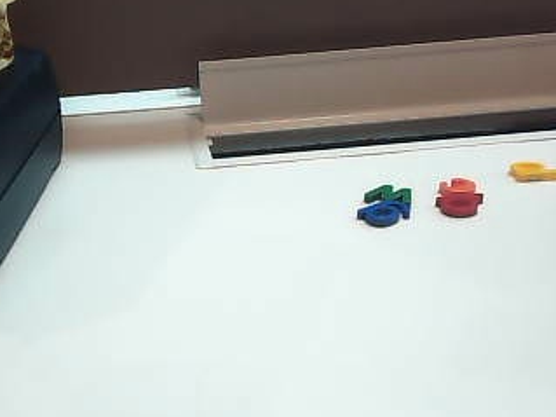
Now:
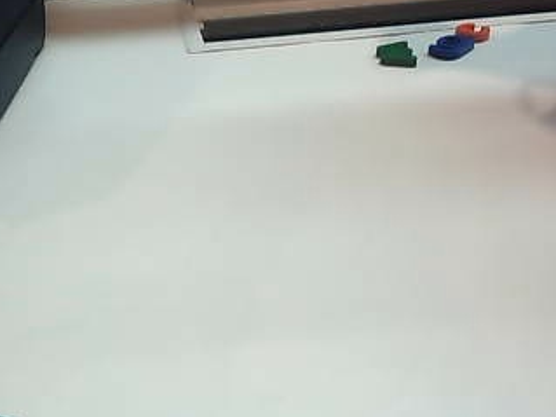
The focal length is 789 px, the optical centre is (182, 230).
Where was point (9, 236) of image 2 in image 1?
[26, 352]
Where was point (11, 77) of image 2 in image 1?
[30, 194]
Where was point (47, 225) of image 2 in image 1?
[63, 342]
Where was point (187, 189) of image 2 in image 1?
[197, 305]
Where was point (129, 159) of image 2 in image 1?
[142, 275]
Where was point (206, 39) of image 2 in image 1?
[215, 155]
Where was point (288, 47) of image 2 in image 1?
[293, 164]
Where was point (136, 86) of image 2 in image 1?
[149, 202]
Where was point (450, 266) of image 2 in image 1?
[453, 386]
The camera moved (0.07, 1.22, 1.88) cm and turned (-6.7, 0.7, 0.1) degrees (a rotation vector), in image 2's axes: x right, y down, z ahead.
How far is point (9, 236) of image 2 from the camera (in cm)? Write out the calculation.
In image 1: (26, 352)
Lens distortion: small
Without the rotation = (26, 352) rotated by (6.7, -0.7, -0.1) degrees = (18, 259)
Parallax in y = 259 - 236 = 23 px
Pixels from centre = 259 - 230 = 29 px
Depth = (focal length * move down - pixels from centre * move ahead) / parallax = (789 * 1.22 - 29 * 1.88) / 23 = (962.58 - 54.52) / 23 = 908.06 / 23 = 39.5 cm
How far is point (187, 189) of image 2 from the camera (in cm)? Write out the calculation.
In image 1: (197, 305)
Lens distortion: small
Without the rotation = (197, 305) rotated by (6.7, -0.7, -0.1) degrees = (187, 212)
Parallax in y = 212 - 189 = 23 px
Pixels from centre = 212 - 230 = -18 px
Depth = (focal length * move down - pixels from centre * move ahead) / parallax = (789 * 1.22 - (-18) * 1.88) / 23 = (962.58 - (-33.84)) / 23 = 996.42 / 23 = 43.3 cm
